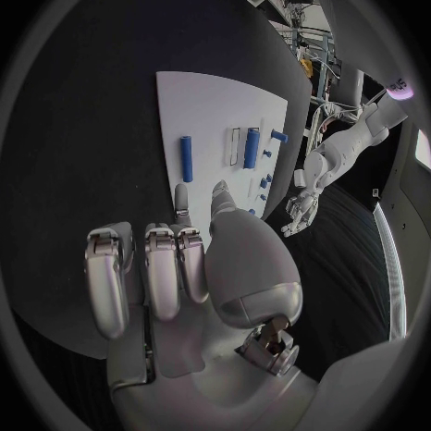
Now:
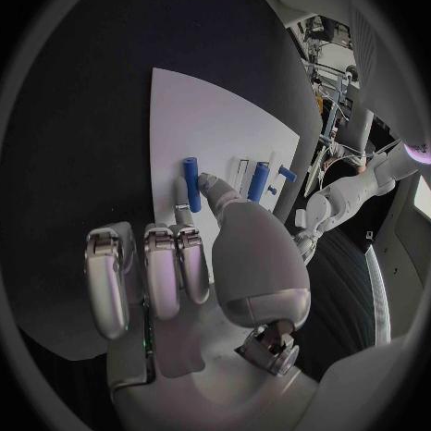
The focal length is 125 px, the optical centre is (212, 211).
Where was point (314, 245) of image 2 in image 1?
[315, 202]
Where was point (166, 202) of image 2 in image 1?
[177, 173]
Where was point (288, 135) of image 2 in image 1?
[275, 101]
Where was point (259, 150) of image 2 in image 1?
[249, 119]
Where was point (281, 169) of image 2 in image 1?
[273, 133]
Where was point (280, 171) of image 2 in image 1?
[273, 135]
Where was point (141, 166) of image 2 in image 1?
[155, 147]
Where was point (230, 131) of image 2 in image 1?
[221, 108]
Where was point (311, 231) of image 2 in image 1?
[311, 189]
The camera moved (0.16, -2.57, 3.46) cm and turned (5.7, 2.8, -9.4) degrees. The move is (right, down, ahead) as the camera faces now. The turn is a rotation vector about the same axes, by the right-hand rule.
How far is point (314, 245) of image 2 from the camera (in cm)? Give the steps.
Same point in image 1: (315, 202)
Lens distortion: too large to triangulate
Estimated depth ~ 35.7 cm
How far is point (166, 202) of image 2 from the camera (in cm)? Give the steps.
Same point in image 1: (177, 173)
Lens distortion: too large to triangulate
Estimated depth ~ 13.4 cm
